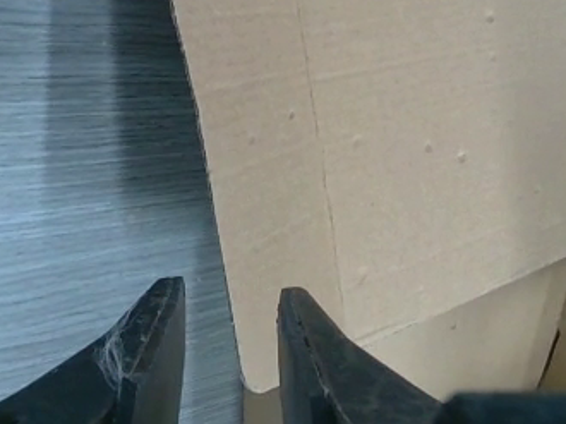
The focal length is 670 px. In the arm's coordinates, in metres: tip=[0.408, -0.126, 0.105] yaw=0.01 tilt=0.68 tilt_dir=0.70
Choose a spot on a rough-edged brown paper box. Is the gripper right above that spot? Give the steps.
Rough-edged brown paper box: pixel (479, 28)
Where the gripper would land: (78, 154)
Offset right in the picture ≈ 0.148 m
Offset up in the picture ≈ 0.032 m
Picture right, in the arm's axes = (cos(yaw), sin(yaw)) = (cos(0.01), sin(0.01)) = (1.000, 0.010)
Picture up, in the arm's axes = (-sin(yaw), cos(yaw)) = (-0.010, 1.000)
Move = offset right × picture right + offset up × picture up = 0.148 × (1.000, 0.010) + 0.032 × (-0.010, 1.000) = (0.148, 0.033) m
Goal = tip + move = (0.408, -0.126) + (0.148, 0.033) = (0.556, -0.093) m
Distance to move = √(0.148² + 0.033²) = 0.152 m
Lined up (within 0.02 m)? 0.152 ≥ 0.02, so no
